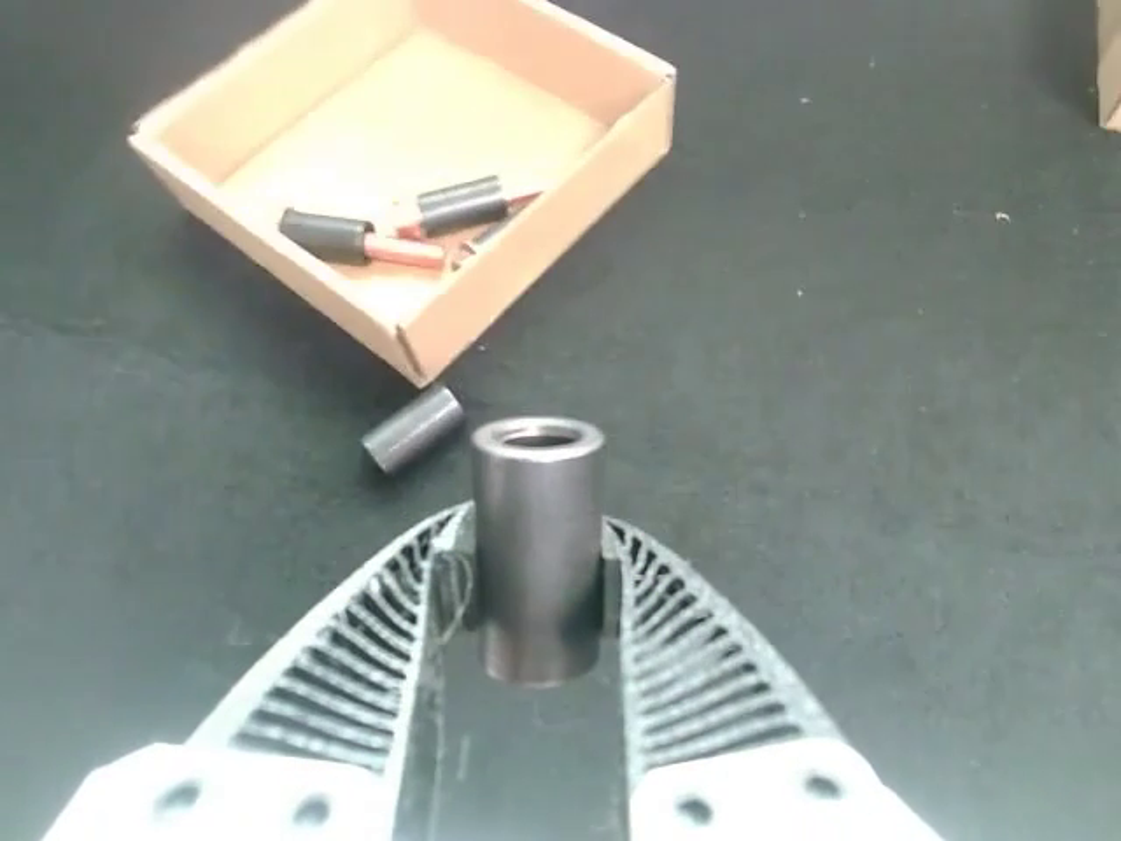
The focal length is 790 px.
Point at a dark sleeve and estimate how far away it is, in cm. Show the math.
Location: (536, 500)
Edges: (536, 417), (536, 685)
Span in pixels = 685 - 417 = 268 px
True span ~ 4.0 cm
Distance = focal length * true span / span in pixels = 790 * 4.0 / 268 = 11.8 cm
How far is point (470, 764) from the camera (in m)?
0.241
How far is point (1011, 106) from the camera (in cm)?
35.6
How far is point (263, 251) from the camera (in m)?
0.302
